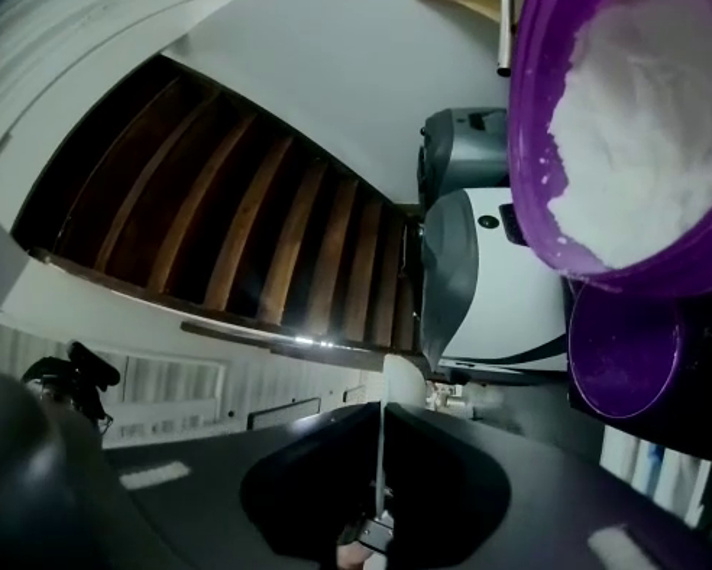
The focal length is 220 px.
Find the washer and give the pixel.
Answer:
(507,297)

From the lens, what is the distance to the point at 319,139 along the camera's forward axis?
1.350m

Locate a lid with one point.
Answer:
[623,358]

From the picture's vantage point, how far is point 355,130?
126.7cm

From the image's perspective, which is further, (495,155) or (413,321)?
(413,321)

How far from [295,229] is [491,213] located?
105.4 centimetres

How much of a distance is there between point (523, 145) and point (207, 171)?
1.353 m

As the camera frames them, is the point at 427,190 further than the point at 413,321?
No

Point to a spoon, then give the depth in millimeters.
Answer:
(401, 375), 121 millimeters

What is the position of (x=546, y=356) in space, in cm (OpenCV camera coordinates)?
(48.7, 18.4, 42.3)

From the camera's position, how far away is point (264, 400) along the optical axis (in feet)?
6.458

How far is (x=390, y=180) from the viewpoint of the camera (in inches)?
63.53

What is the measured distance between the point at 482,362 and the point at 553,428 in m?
1.472

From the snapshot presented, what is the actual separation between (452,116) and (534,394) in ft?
7.224

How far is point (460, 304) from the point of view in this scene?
1.449ft

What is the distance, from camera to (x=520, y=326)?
0.410m

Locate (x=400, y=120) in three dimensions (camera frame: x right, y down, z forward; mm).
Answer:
(242, -1009, 1152)

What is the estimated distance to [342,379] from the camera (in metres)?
3.918

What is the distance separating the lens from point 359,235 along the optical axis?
5.477 ft

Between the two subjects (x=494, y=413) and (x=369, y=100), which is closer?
(x=369, y=100)

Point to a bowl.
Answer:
(683, 262)
